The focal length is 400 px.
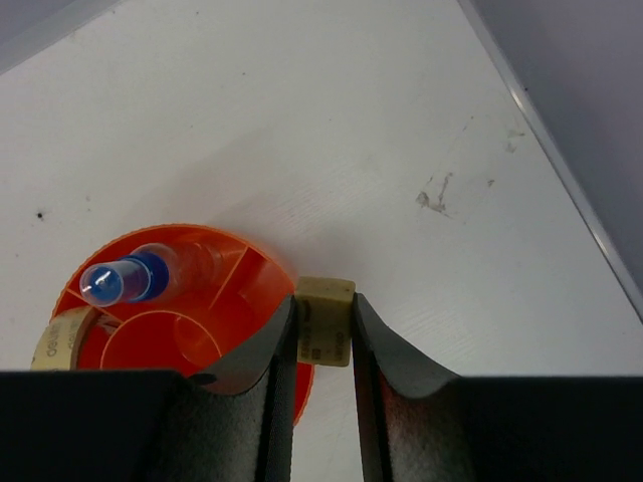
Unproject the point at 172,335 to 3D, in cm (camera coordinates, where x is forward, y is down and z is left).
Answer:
(26.3, 5.9, 10.5)

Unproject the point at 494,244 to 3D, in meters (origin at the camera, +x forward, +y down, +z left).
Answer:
(0.315, -0.002, -0.132)

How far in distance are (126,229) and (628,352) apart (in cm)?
41.7

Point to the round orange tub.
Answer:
[263,263]

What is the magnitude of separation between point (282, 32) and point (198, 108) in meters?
0.09

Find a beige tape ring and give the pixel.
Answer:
[58,341]

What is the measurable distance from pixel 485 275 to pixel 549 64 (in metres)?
0.18

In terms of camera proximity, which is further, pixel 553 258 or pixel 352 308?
pixel 553 258

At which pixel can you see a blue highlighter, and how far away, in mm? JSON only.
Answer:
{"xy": [126, 279], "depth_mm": 157}

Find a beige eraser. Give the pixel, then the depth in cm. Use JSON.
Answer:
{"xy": [328, 293], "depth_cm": 13.8}

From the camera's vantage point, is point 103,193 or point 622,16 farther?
point 103,193

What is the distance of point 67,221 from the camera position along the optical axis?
0.31 metres

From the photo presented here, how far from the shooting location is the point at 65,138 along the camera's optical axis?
0.30 metres

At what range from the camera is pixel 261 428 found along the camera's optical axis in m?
0.07

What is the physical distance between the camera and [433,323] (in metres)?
0.32

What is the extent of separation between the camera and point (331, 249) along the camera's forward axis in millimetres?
312

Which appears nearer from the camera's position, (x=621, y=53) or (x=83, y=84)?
(x=621, y=53)

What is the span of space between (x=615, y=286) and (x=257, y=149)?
310mm

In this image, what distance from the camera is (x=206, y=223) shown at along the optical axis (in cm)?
30.9

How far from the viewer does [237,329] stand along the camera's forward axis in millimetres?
218

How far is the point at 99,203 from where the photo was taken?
307 mm
